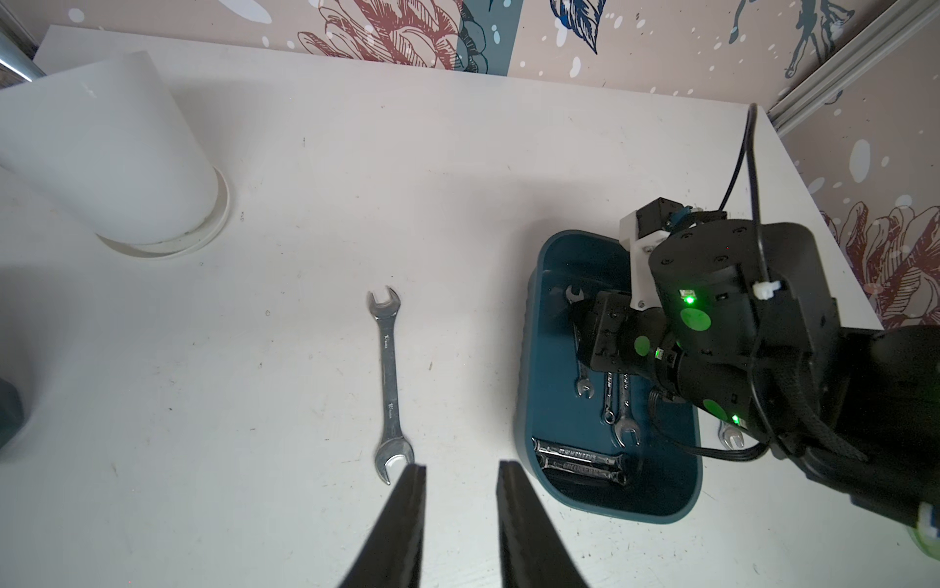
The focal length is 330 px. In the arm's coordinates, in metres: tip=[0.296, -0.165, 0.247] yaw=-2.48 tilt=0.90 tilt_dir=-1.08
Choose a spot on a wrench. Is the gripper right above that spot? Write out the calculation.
Wrench: pixel (393, 446)
Where the gripper would land: (413, 453)
Offset right in the picture ~ -0.019 m
Offset up in the picture ~ 0.006 m
Picture right, in the arm's axes = (cos(yaw), sin(yaw)) = (cos(-2.48), sin(-2.48)) = (-0.789, -0.614)
Picture up, in the arm's axes = (-sin(yaw), cos(yaw)) = (0.614, -0.789)
Move = offset right * picture right + offset up * picture up = -0.019 * (-0.789, -0.614) + 0.006 * (0.614, -0.789) = (0.019, 0.007) m
Goal = tip + move = (0.296, -0.165) + (0.019, 0.007) = (0.315, -0.158) m
Distance to move = sqrt(0.019**2 + 0.007**2) = 0.02025 m
Lined up (within 0.02 m)? 0.02025 >= 0.02, so no
